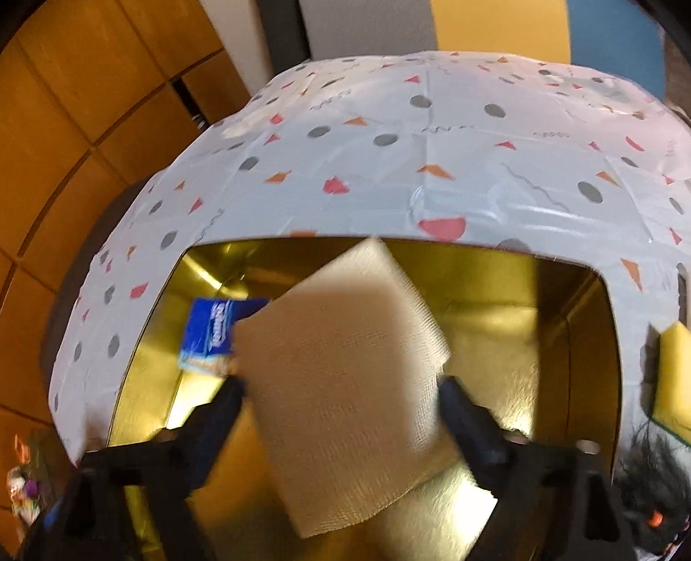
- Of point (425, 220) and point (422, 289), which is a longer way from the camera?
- point (425, 220)
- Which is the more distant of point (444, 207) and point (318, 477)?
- point (444, 207)
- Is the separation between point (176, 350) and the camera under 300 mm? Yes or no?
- yes
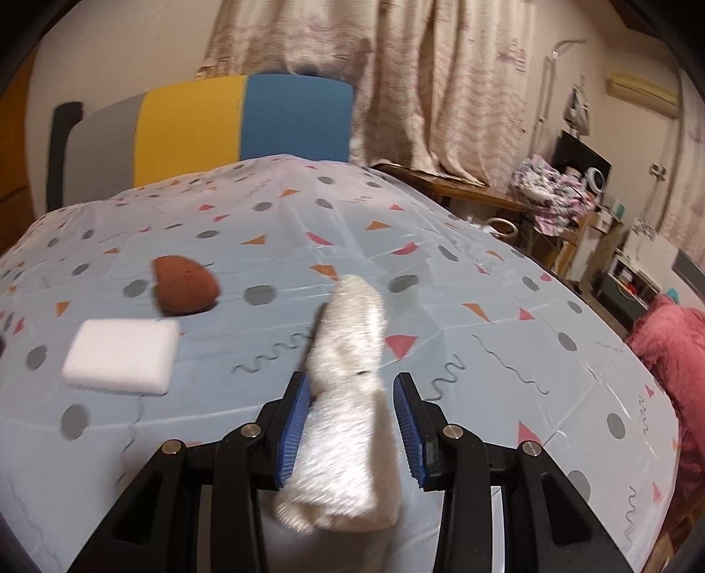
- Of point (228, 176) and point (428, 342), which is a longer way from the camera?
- point (228, 176)
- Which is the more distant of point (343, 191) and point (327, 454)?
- point (343, 191)
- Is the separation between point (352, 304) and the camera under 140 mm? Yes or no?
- no
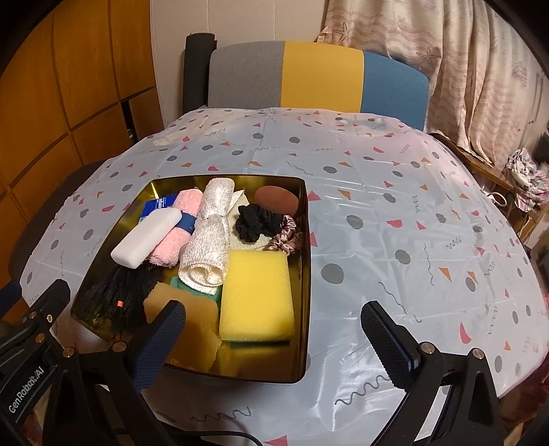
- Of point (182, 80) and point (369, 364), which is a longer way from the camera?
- point (182, 80)
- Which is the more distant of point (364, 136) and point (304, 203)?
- point (364, 136)
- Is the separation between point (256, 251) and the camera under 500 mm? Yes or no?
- yes
